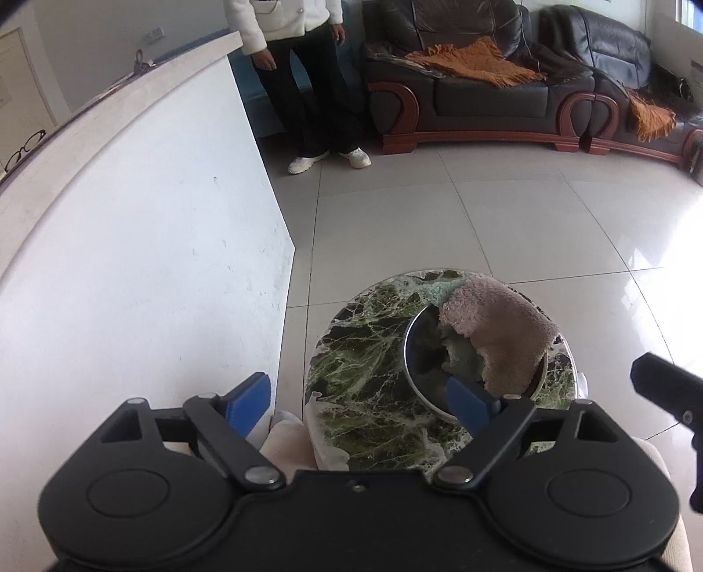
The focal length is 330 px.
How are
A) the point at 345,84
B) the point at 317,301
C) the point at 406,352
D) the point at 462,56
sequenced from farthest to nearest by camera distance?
1. the point at 462,56
2. the point at 345,84
3. the point at 317,301
4. the point at 406,352

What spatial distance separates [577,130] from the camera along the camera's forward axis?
1.309 meters

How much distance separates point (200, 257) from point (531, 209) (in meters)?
1.201

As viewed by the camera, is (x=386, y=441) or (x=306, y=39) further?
(x=306, y=39)

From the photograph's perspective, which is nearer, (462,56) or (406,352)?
(406,352)

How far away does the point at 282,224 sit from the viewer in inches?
41.46

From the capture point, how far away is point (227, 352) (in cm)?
60.9

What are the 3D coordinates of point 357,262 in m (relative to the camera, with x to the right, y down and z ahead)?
(-0.009, -0.131, 1.108)

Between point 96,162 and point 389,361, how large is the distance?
0.420 m

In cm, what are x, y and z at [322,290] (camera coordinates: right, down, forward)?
(-12.3, -3.4, 105.6)

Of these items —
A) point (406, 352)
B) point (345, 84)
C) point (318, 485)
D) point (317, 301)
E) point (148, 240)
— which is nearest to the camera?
point (318, 485)

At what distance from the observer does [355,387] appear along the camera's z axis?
313mm

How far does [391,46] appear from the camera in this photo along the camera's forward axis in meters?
1.473

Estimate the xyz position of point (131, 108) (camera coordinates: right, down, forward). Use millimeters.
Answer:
(-283, -238, 276)

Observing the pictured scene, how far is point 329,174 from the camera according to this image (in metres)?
1.509

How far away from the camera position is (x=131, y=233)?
0.354 metres

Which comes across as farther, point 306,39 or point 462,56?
point 462,56

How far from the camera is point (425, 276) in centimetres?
38.9

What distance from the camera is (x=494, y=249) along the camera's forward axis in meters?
1.060

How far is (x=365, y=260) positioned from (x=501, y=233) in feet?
1.680

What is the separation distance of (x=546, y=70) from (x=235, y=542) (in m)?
2.002

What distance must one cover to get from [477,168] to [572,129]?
0.667 meters

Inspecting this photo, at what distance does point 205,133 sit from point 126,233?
0.328 metres
